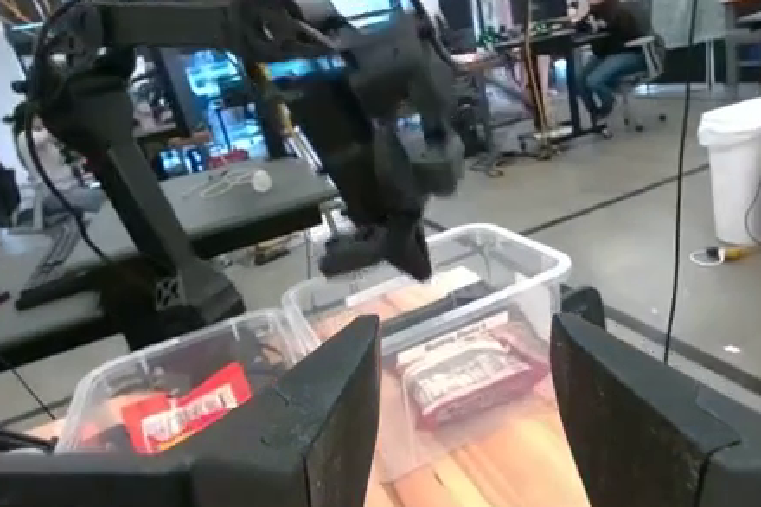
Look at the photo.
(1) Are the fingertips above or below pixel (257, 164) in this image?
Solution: below
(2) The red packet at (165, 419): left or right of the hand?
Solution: left
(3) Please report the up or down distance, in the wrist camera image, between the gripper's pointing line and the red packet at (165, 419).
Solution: down: 24.9 cm
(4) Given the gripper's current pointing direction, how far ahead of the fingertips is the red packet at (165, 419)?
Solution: roughly 28.6 cm
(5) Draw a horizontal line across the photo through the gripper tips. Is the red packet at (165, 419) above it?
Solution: no
